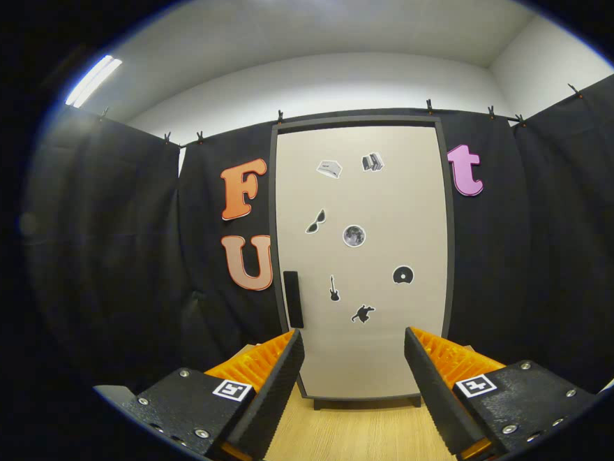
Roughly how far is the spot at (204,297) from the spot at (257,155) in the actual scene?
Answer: 82.7 centimeters
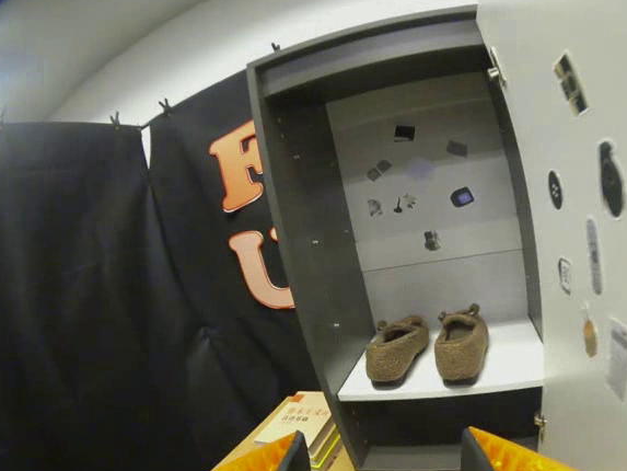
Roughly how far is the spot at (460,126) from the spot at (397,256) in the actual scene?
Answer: 34.2 centimeters
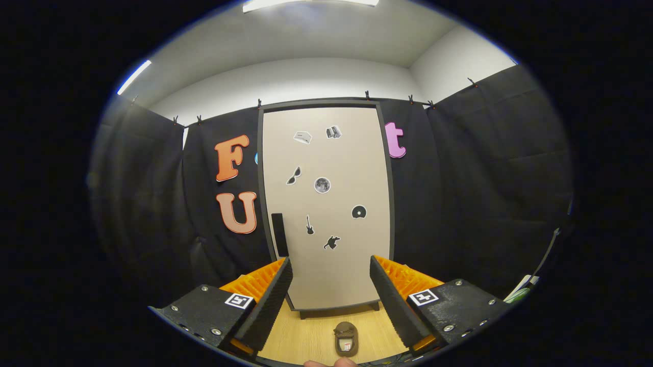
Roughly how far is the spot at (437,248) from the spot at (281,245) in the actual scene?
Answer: 114.0 centimeters
